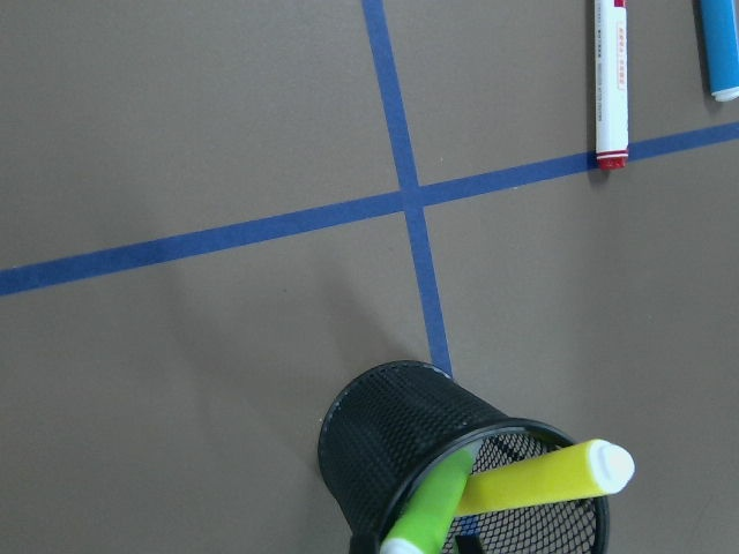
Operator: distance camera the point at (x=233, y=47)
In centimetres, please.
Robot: Approx. 22.9 cm.
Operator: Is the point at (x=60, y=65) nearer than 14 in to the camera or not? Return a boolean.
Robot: True
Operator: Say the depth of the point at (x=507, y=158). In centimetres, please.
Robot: Approx. 27.3 cm.
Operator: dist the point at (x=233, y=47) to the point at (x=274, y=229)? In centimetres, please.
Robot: Approx. 7.9 cm.
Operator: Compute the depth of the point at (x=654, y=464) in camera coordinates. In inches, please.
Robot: Approx. 12.7 in.
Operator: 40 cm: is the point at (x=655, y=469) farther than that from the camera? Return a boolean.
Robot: False
